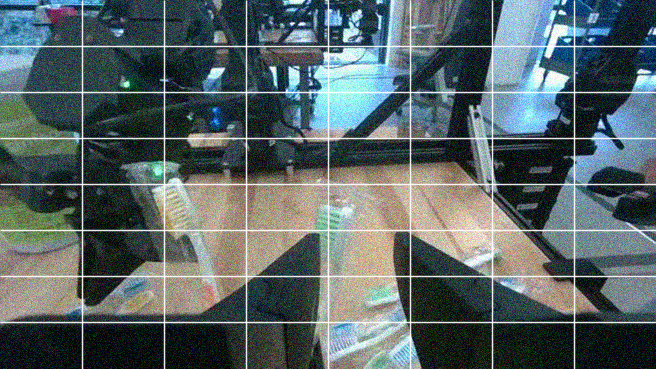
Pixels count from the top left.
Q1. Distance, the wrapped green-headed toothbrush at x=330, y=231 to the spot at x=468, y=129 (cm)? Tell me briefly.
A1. Looks like 51.0 cm.

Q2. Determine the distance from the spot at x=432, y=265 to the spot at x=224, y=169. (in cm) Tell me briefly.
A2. Looks like 52.5 cm.

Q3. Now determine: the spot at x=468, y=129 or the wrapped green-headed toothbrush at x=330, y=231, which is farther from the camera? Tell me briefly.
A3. I think the spot at x=468, y=129.

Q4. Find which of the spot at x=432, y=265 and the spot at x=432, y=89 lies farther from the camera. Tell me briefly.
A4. The more distant is the spot at x=432, y=89.

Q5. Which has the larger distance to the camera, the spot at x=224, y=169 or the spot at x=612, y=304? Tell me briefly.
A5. The spot at x=224, y=169, I'd say.

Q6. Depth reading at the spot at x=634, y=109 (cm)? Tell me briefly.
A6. The camera is 344.3 cm from the spot at x=634, y=109.

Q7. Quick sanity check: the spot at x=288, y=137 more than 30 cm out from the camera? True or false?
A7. true

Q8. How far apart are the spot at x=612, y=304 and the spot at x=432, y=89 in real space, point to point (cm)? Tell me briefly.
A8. My estimate is 210.8 cm.

